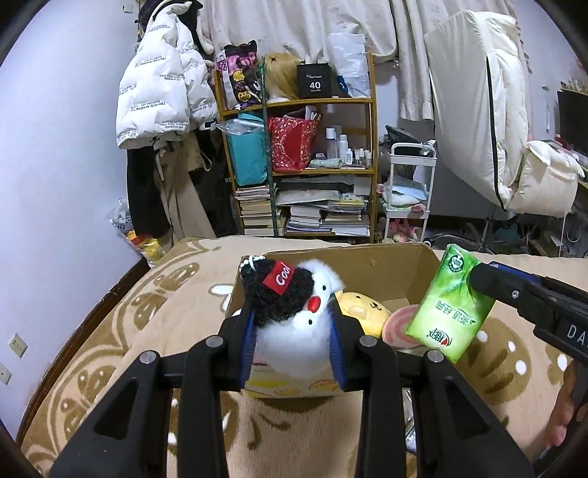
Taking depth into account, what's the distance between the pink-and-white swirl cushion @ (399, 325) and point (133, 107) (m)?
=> The estimated distance from point (133, 107) to the pink-and-white swirl cushion @ (399, 325) is 0.951 metres.
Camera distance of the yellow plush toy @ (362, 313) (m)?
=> In camera coordinates, the yellow plush toy @ (362, 313) has a depth of 0.240 metres.
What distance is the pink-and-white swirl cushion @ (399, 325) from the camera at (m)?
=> The pink-and-white swirl cushion @ (399, 325) lies at roughly 0.217 metres from the camera.
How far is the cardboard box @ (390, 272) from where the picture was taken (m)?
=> The depth at the cardboard box @ (390, 272) is 0.292 metres.
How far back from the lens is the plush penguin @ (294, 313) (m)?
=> The distance between the lens and the plush penguin @ (294, 313) is 0.095 metres.
